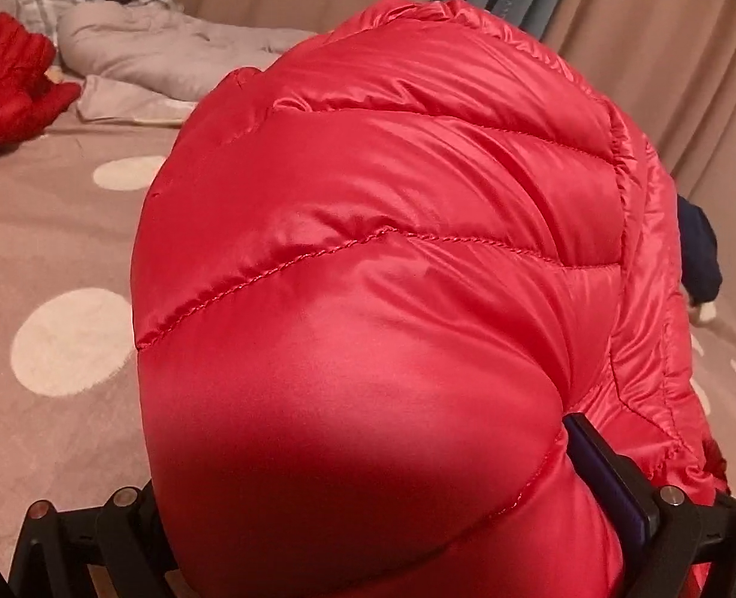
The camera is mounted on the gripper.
[request] What's the depth of the point at (377, 265) in this frame, in centimeters? Tell me briefly.
[reply] Somewhere near 6.7 centimetres.
[request] Can you tell how far the point at (97, 396) is from the camera, in centimeters? Tell me briefly.
[reply] 11.8 centimetres, roughly.
[request] The point at (208, 269) closer than 4 centimetres to the lens?
[reply] No
[request] Depth to the point at (397, 473), please. Give it in centimeters. Tell me briefly.
[reply] Depth: 5.6 centimetres.
[request] For the log: distance between the point at (97, 396) and the point at (133, 555), in centimeters? Tell me briefly.
[reply] Close to 9.7 centimetres.
[request] Of the point at (133, 555) and the point at (687, 480), which lies nearer to the camera? Answer in a sentence.
[reply] Pretty sure it's the point at (133, 555).
[request] Give me the depth of the point at (432, 71). Give it in centimeters. Answer in a sentence.
[reply] Its depth is about 8.5 centimetres.
[request] Straight-line distance, the point at (377, 265) to the point at (208, 269), in centimeters? Tell me briefly.
[reply] About 3.6 centimetres, straight-line.
